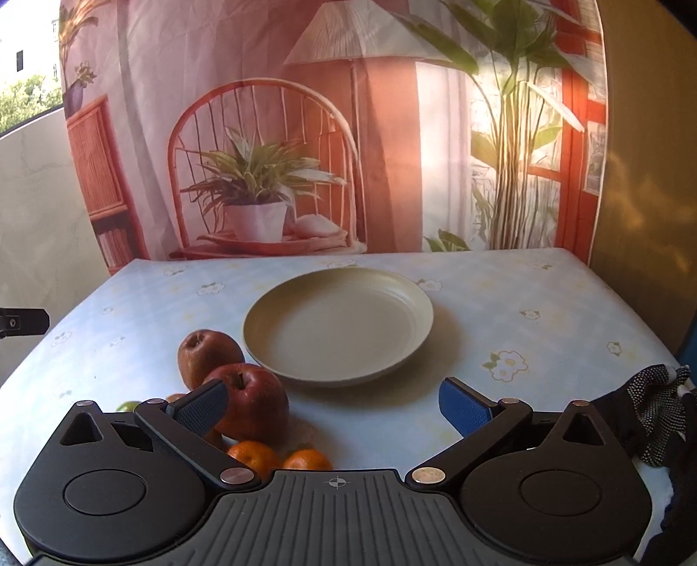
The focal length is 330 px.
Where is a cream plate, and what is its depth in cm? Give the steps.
Position in the image: (340, 322)
Edges: (243, 337), (433, 316)
Apparent size = √((433 − 243)² + (337 − 316)²) = 191 px
Real size ≈ 18.9 cm
Depth = focal length × real size ÷ apparent size = 330 × 18.9 ÷ 191 = 32.7 cm
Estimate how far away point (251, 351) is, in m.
0.296
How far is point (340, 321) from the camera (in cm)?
35.5
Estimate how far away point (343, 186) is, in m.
0.567
